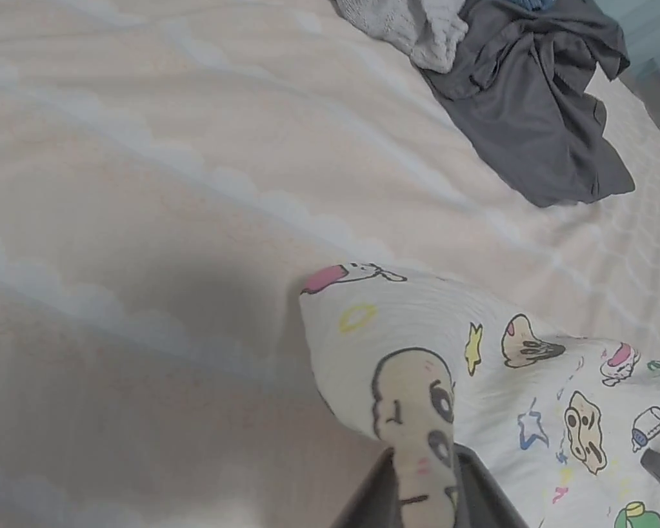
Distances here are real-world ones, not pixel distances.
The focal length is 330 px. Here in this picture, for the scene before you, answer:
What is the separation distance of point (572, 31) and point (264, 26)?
0.932 feet

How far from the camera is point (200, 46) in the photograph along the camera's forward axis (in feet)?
0.597

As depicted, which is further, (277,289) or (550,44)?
(550,44)

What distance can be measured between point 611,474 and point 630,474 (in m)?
0.017

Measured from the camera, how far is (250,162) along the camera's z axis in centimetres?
17.6

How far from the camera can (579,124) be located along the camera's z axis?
27.3 cm

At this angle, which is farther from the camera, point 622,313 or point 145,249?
point 622,313

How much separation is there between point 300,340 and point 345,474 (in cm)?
6.9

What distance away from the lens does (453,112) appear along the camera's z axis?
0.265 metres

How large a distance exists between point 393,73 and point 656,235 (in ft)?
2.141

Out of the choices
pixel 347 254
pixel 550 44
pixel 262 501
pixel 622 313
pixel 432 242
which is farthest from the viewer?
pixel 622 313

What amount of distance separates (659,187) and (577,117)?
2.284 ft

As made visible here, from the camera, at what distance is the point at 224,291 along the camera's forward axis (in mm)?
154

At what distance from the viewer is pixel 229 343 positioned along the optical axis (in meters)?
0.147

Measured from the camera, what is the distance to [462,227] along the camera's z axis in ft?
0.747

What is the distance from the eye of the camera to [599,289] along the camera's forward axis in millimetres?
297

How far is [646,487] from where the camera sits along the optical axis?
0.355 feet

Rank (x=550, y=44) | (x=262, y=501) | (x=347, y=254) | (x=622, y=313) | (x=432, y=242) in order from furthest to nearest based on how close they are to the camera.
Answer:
(x=622, y=313) > (x=550, y=44) > (x=432, y=242) > (x=347, y=254) > (x=262, y=501)

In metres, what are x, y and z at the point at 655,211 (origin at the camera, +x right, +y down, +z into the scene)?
(0.721, -0.133, 0.518)

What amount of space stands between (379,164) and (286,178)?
6.4 cm

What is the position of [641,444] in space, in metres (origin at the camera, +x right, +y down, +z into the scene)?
(0.172, 0.108, 0.121)

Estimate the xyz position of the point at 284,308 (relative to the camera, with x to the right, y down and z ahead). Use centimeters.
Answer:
(-2.2, 2.1, 16.3)

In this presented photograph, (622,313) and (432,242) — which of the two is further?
(622,313)
